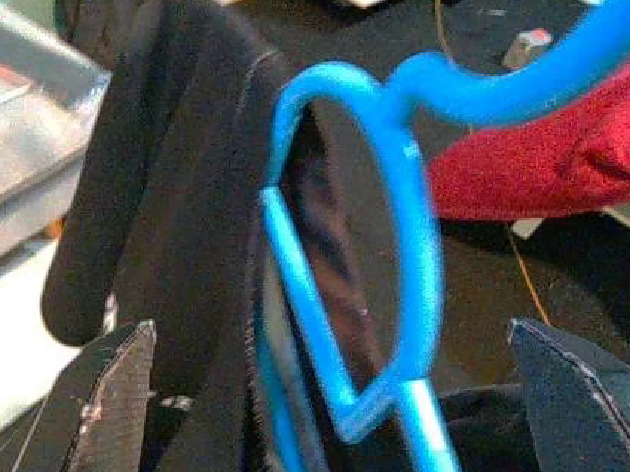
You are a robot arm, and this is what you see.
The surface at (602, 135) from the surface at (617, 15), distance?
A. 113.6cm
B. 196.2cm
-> A
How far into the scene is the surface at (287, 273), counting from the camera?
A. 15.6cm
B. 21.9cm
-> A
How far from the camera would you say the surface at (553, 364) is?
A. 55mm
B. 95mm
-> B
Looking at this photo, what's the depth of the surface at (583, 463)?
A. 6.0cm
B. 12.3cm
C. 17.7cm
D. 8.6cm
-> D
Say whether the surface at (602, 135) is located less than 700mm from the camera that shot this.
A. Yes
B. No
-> B
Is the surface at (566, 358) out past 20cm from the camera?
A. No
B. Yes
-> A
